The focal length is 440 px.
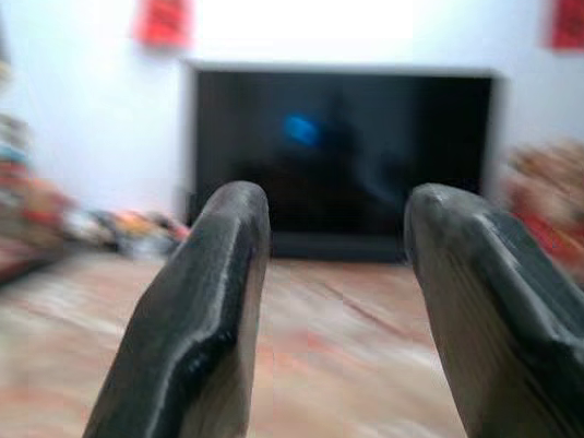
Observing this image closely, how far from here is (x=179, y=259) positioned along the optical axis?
0.066 meters

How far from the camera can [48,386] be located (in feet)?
1.273

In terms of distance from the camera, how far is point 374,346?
0.505m

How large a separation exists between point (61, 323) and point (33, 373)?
0.409ft

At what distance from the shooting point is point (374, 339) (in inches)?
20.68

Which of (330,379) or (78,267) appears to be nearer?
(330,379)

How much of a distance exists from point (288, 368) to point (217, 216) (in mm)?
406

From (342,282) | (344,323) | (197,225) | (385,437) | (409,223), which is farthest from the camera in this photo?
(342,282)

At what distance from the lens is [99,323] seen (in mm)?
536

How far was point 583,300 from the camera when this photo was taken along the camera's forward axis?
6.4 centimetres

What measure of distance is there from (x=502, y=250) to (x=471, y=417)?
0.094 ft

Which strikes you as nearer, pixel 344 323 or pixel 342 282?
pixel 344 323

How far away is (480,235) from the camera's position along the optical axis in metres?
0.071

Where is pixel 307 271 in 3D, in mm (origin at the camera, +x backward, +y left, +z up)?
(-835, -28, -99)

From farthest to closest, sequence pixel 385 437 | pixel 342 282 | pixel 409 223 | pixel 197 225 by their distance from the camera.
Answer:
pixel 342 282 → pixel 385 437 → pixel 409 223 → pixel 197 225

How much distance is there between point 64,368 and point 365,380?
0.964 ft

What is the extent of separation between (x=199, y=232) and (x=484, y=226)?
0.046m

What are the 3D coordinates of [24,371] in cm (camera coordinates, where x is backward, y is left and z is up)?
(-41.2, 25.8, -14.8)

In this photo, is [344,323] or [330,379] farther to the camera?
[344,323]

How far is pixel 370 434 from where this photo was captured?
1.145 ft

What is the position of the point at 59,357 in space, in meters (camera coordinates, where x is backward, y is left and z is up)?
(-0.441, 0.239, -0.143)

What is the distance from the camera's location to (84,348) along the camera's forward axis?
0.463 meters

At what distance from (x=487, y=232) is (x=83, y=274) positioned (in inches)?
33.04
